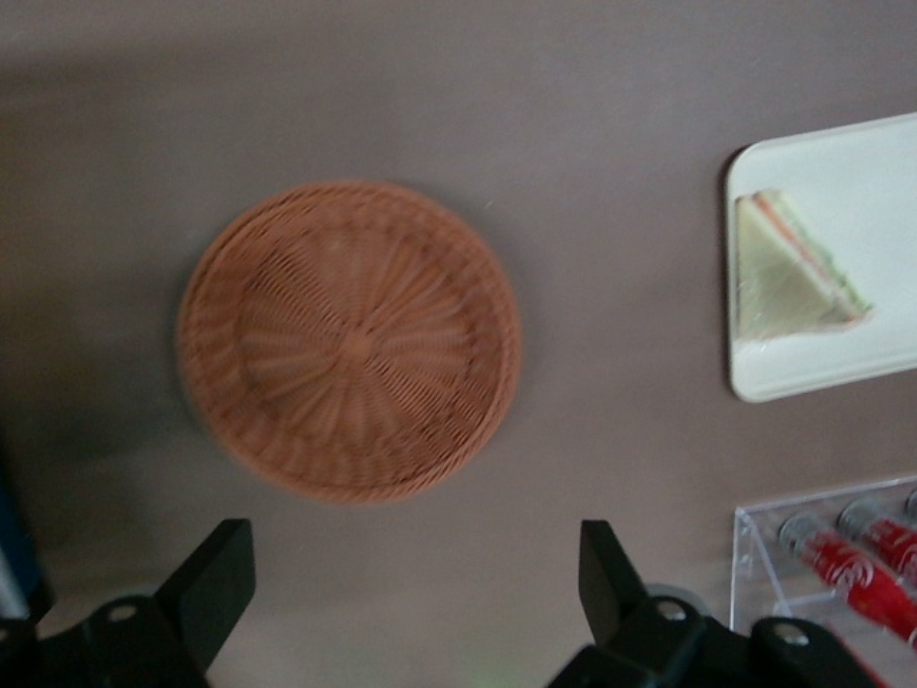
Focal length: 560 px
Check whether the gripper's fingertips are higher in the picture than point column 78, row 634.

yes

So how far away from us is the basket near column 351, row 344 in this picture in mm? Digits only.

524

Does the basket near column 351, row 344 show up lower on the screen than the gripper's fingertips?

no

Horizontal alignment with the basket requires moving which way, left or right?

left

